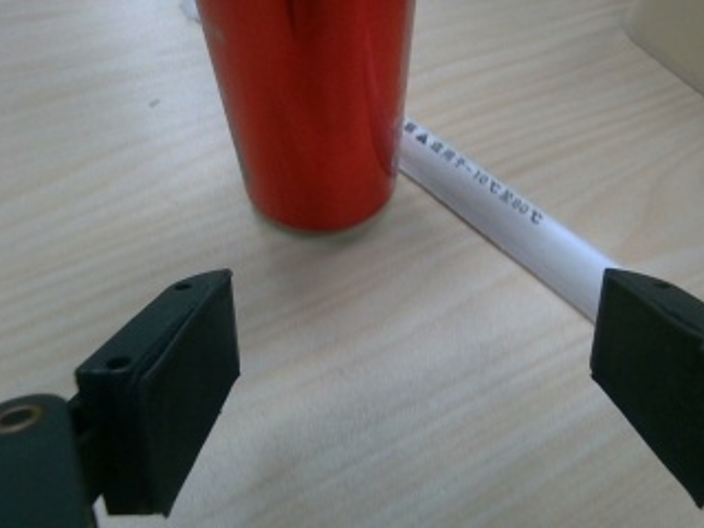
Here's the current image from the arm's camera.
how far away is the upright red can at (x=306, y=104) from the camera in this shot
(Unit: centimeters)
12.7 cm

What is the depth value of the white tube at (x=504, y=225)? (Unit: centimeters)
16.5 cm

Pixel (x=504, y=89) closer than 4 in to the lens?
no

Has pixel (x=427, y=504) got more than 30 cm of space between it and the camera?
no

